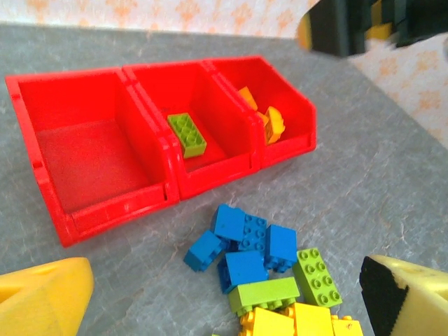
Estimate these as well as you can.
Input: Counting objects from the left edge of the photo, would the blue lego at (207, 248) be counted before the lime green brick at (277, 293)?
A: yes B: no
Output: A
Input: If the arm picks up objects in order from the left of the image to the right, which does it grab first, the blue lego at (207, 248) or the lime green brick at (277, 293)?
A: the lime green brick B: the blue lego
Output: B
